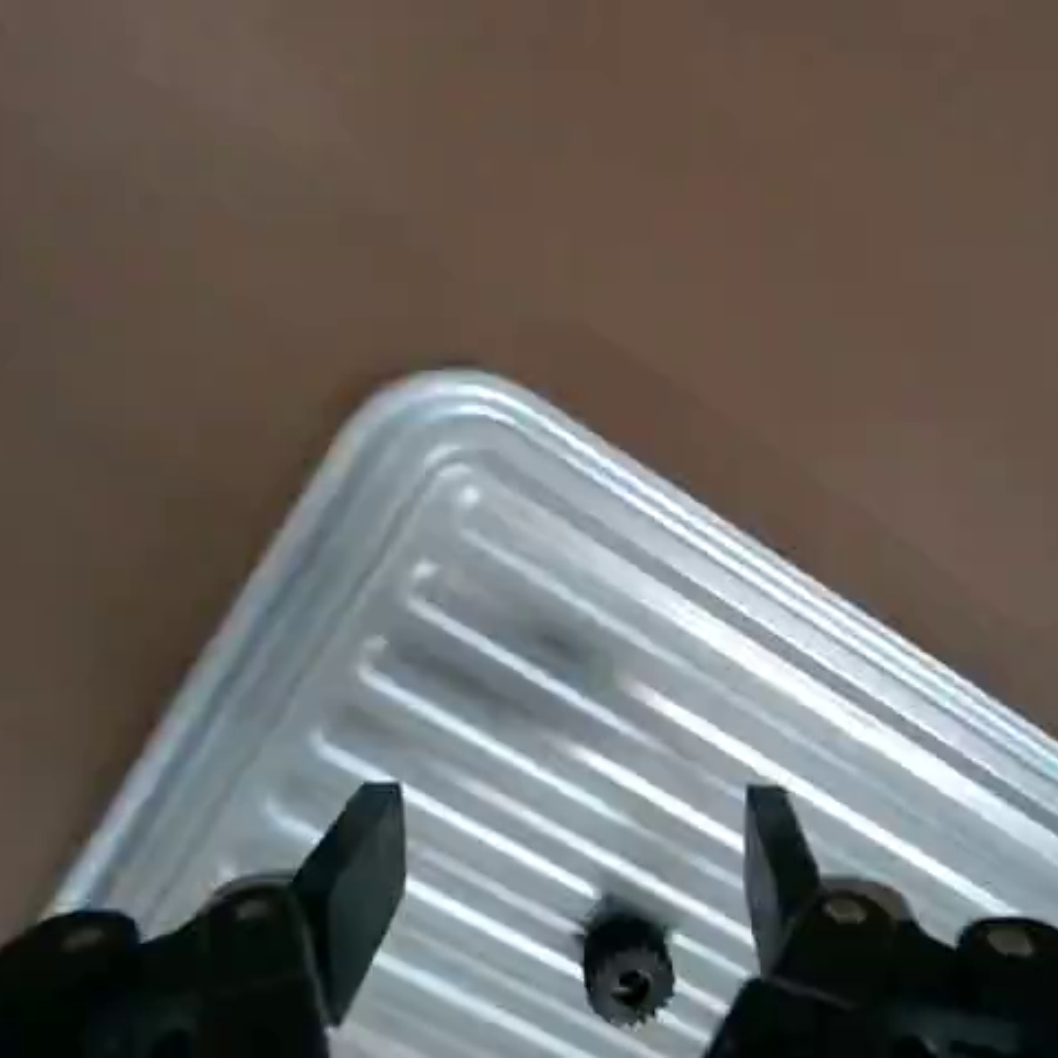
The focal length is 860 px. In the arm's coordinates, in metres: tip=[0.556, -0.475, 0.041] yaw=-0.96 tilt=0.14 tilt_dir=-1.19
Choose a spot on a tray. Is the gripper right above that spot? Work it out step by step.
Tray: at (494, 618)
Going straight down, the gripper lands at: (565, 725)
Offset right in the image ~ -0.016 m
Offset up in the image ~ 0.027 m
Image right, in the arm's axes = (cos(yaw), sin(yaw)) = (cos(-0.96), sin(-0.96)) = (0.574, -0.819)
Image up, in the arm's axes = (-sin(yaw), cos(yaw)) = (0.819, 0.574)
Move = offset right * image right + offset up * image up = -0.016 * (0.574, -0.819) + 0.027 * (0.819, 0.574) = (0.013, 0.029) m
Target = tip + move = (0.556, -0.475) + (0.013, 0.029) = (0.569, -0.446) m
Distance to move = sqrt(0.013**2 + 0.029**2) = 0.032 m
Lined up (within 0.02 m)? 0.032 >= 0.02, so no
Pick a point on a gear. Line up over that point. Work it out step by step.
Gear: at (627, 964)
Going straight down, the gripper lands at: (565, 725)
Offset right in the image ~ 0.013 m
Offset up in the image ~ -0.054 m
Image right, in the arm's axes = (cos(yaw), sin(yaw)) = (cos(-0.96), sin(-0.96)) = (0.574, -0.819)
Image up, in the arm's axes = (-sin(yaw), cos(yaw)) = (0.819, 0.574)
Move = offset right * image right + offset up * image up = 0.013 * (0.574, -0.819) + (-0.054) * (0.819, 0.574) = (-0.037, -0.042) m
Target = tip + move = (0.556, -0.475) + (-0.037, -0.042) = (0.519, -0.517) m
Distance to move = sqrt((-0.037)**2 + (-0.042)**2) = 0.056 m
Already lined up (within 0.02 m)? 0.056 >= 0.02, so no
